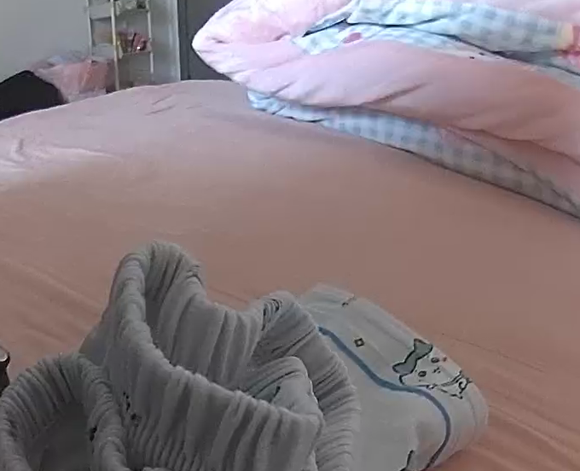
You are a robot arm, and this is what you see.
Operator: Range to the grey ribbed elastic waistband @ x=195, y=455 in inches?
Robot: about 2.9 inches
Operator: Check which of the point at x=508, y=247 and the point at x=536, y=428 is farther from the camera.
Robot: the point at x=508, y=247
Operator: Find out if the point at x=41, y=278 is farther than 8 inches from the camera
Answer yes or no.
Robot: yes
